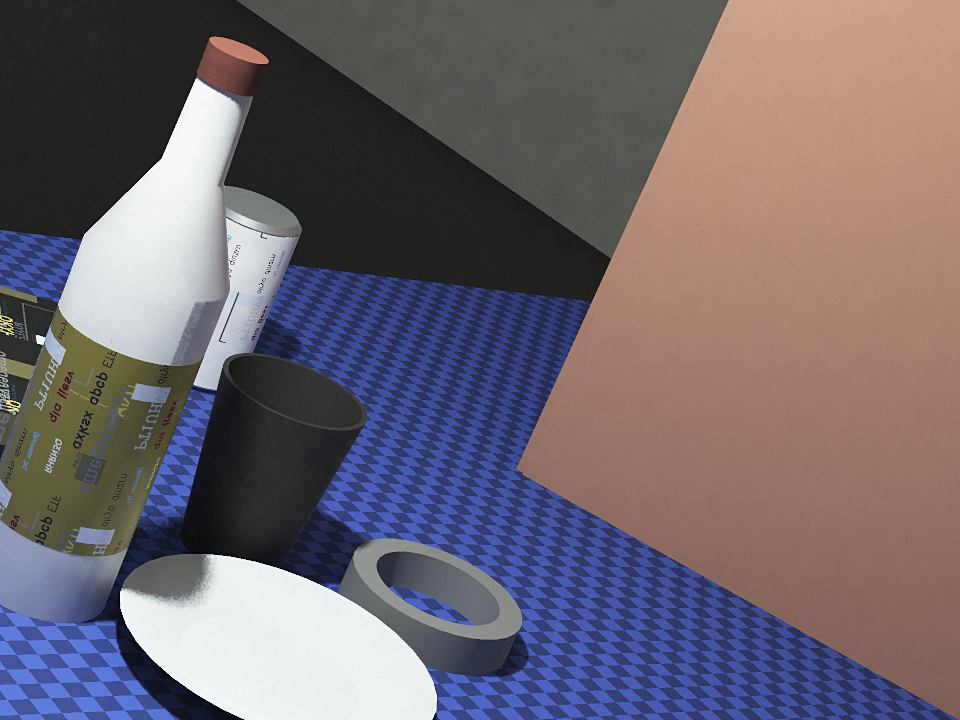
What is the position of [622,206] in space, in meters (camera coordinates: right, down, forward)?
(0.312, -0.336, 5.182)

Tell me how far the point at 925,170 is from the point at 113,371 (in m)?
0.588

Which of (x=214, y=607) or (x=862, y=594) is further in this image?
(x=862, y=594)

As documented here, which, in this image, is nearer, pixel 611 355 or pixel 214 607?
pixel 214 607

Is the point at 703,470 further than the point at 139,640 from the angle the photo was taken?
Yes

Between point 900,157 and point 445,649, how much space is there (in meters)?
0.446

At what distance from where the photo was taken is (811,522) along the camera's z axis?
5.112 feet

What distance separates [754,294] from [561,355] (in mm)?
372

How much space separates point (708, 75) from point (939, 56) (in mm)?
150

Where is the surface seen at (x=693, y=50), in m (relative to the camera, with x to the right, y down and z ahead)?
(0.456, -0.661, 5.062)

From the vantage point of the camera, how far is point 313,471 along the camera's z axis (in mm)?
1294

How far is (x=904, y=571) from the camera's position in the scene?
154.0cm

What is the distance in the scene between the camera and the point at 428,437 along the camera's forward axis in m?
1.622

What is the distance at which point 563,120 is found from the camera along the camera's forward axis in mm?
5293

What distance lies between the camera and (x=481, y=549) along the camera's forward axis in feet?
4.875

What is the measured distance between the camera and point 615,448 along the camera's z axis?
5.250 ft

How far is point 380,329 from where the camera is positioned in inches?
70.14
